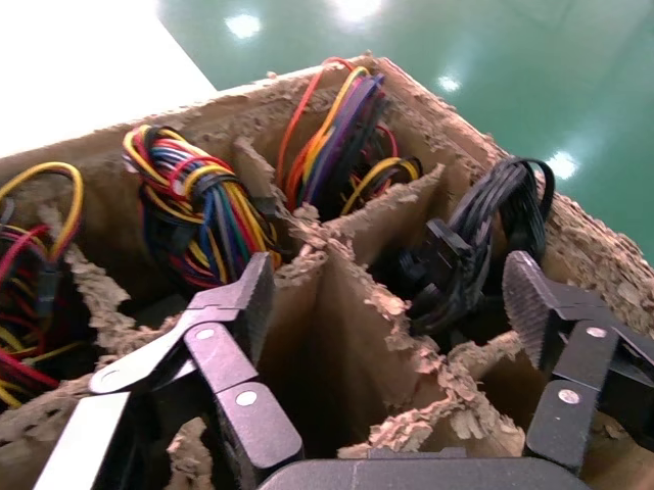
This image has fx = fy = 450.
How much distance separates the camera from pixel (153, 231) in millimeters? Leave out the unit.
241
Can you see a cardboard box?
Yes.
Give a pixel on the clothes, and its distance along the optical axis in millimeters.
Not in view.
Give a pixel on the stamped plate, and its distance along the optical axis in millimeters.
No stamped plate in this image.
